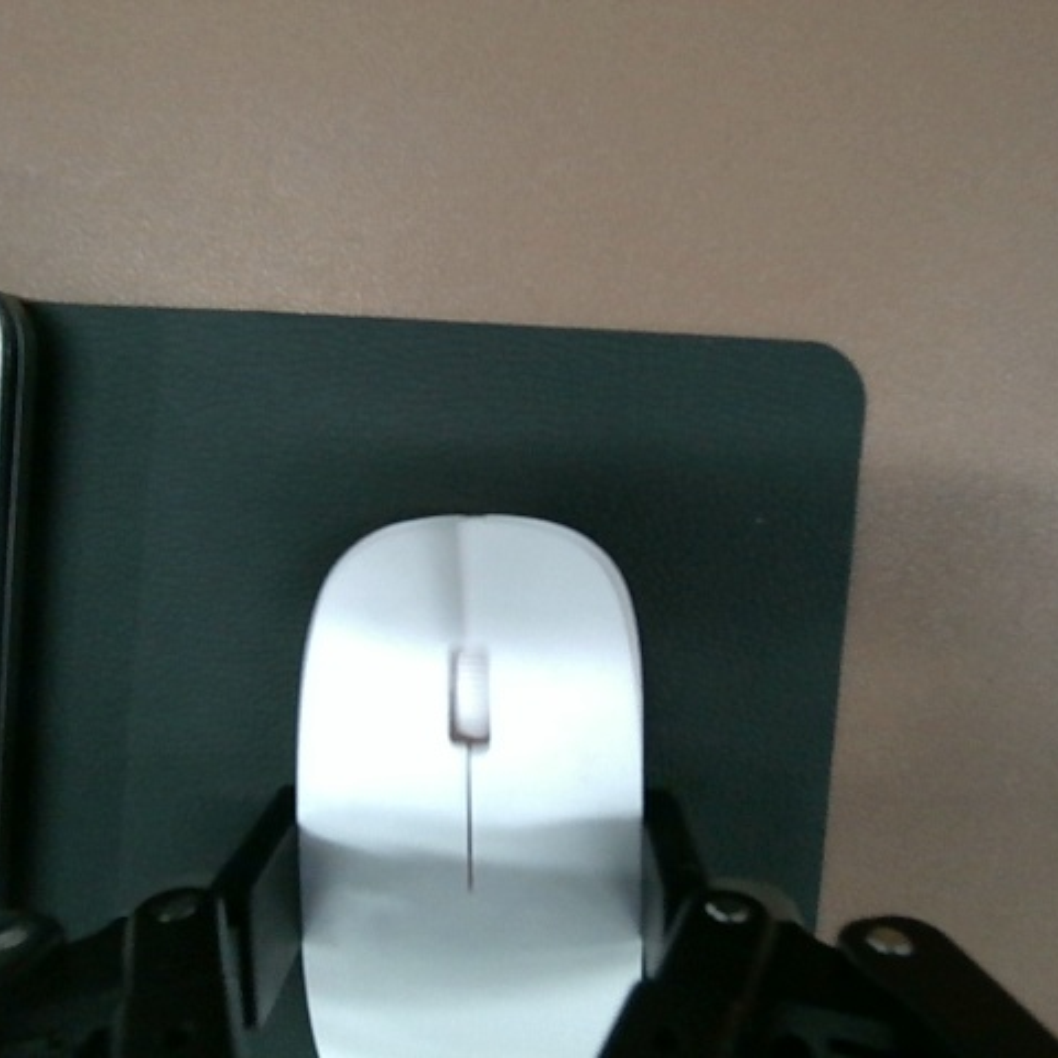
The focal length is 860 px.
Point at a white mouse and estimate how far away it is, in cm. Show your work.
Location: (470, 783)
Opposite edges: (298, 786), (642, 786)
Apparent size = 642 − 298 = 344 px
Real size ≈ 5.8 cm
Distance = focal length × real size ÷ apparent size = 860 × 5.8 ÷ 344 = 14.5 cm
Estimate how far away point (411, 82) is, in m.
0.149
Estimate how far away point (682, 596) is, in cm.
15.8
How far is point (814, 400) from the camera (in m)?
0.156
